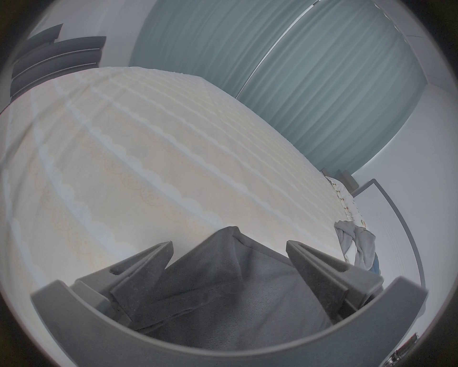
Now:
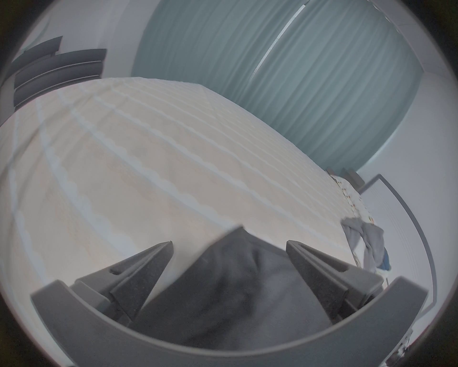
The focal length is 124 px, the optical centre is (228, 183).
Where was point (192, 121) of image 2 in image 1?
[193, 117]
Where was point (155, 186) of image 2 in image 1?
[157, 190]
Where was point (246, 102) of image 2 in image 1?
[245, 98]
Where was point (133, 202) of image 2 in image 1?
[133, 208]
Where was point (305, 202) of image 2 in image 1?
[302, 205]
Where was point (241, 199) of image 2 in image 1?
[243, 203]
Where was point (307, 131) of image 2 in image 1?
[305, 131]
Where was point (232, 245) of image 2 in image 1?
[235, 252]
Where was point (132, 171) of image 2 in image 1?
[131, 174]
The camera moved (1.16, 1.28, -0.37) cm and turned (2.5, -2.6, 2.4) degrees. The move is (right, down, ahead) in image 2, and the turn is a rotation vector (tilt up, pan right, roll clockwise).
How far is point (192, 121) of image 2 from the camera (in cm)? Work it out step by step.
Match in image 1: (193, 117)
Lens distortion: too large to triangulate
Depth ≈ 27.9 cm
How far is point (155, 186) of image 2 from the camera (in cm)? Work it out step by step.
Match in image 1: (157, 190)
Lens distortion: too large to triangulate
Depth ≈ 12.6 cm
